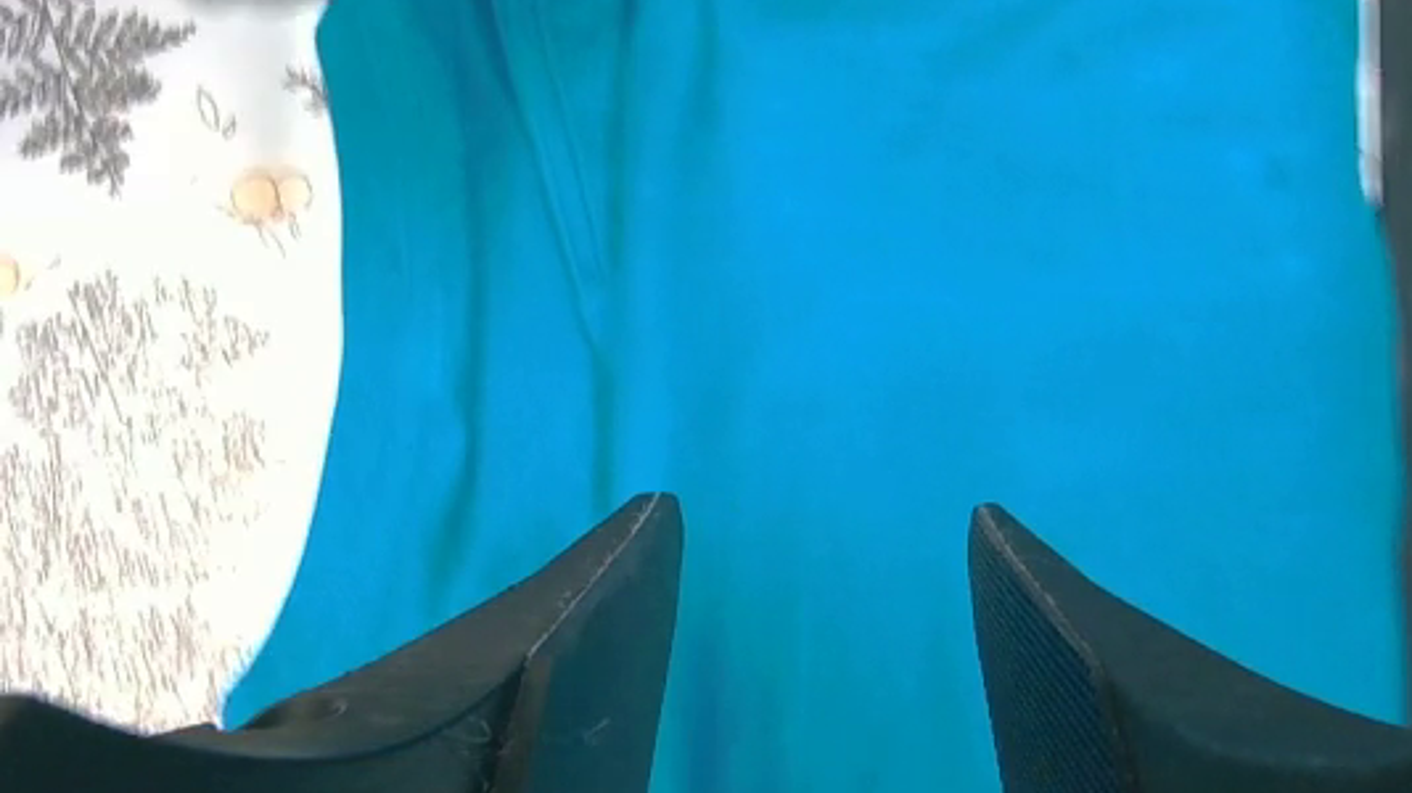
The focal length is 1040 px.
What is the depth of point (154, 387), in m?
0.215
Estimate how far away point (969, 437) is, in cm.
21.4
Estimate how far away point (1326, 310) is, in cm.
20.9
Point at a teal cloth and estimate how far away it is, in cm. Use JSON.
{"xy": [842, 239], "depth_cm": 21.6}
